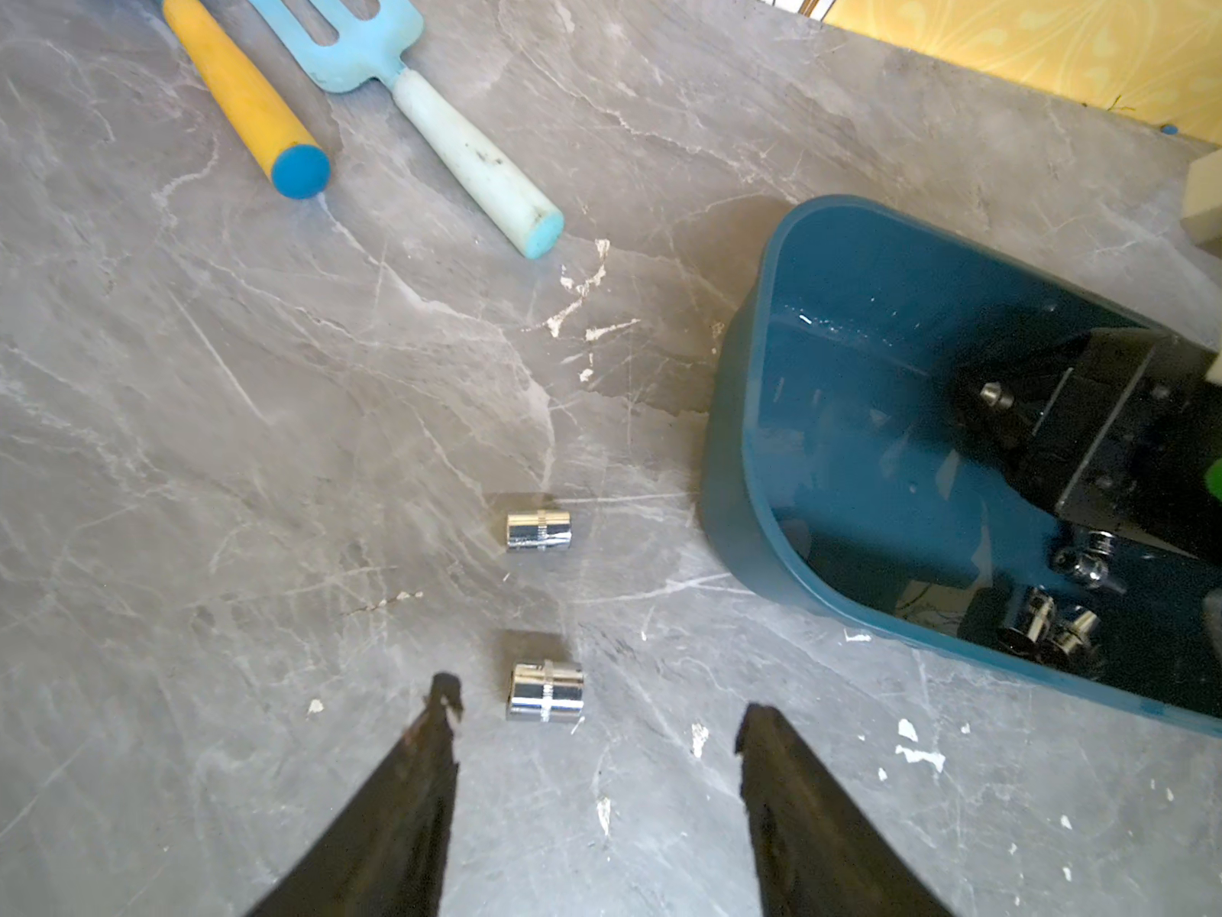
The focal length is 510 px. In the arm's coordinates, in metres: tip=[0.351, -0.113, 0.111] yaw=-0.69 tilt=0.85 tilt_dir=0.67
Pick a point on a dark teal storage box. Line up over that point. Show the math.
Dark teal storage box: pixel (856, 501)
Spot straight below the gripper: (531, 696)
Gap right in the image: about 0.152 m
Gap up in the image: about 0.074 m
Image right, in the arm's axes = (cos(yaw), sin(yaw)) = (cos(-0.69), sin(-0.69)) = (0.771, -0.637)
Image up, in the arm's axes = (-sin(yaw), cos(yaw)) = (0.637, 0.771)
Move = gap right * image right + gap up * image up = 0.152 * (0.771, -0.637) + 0.074 * (0.637, 0.771) = (0.164, -0.040) m
Target = tip + move = (0.351, -0.113) + (0.164, -0.040) = (0.515, -0.153) m
Distance to move = sqrt(0.164^2 + (-0.040)^2) = 0.169 m
Lined up to begin with (within 0.02 m)? 0.169 >= 0.02, so no
